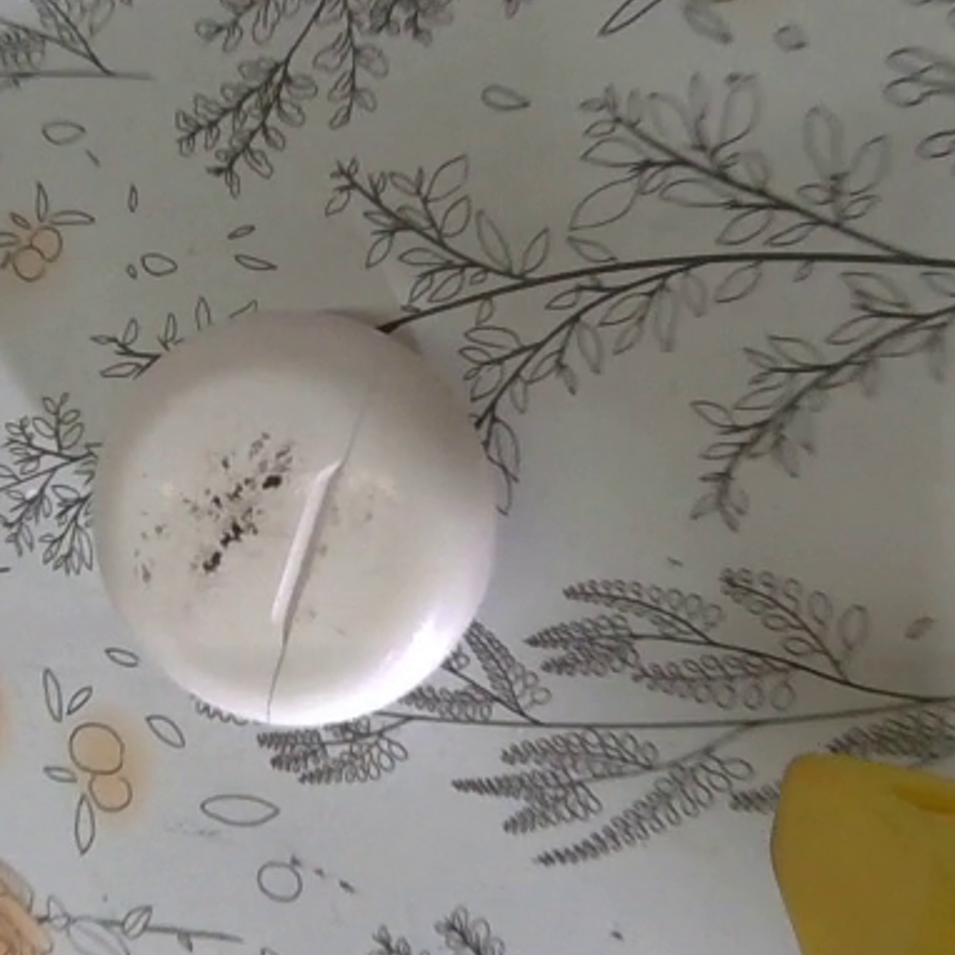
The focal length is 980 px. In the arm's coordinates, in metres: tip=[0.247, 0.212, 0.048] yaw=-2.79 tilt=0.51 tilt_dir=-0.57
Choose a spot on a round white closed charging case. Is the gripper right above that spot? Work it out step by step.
Round white closed charging case: pixel (298, 513)
Spot straight below the gripper: (441, 707)
Offset right in the picture ≈ -0.011 m
Offset up in the picture ≈ 0.026 m
Picture right, in the arm's axes = (cos(yaw), sin(yaw)) = (cos(-2.79), sin(-2.79)) = (-0.939, -0.344)
Picture up, in the arm's axes = (-sin(yaw), cos(yaw)) = (0.344, -0.939)
Move = offset right × picture right + offset up × picture up = -0.011 × (-0.939, -0.344) + 0.026 × (0.344, -0.939) = (0.019, -0.021) m
New position = tip + move = (0.247, 0.212) + (0.019, -0.021) = (0.266, 0.191) m
Distance to move = √(0.019² + (-0.021)²) = 0.028 m
Lined up (within 0.02 m)? 0.028 ≥ 0.02, so no
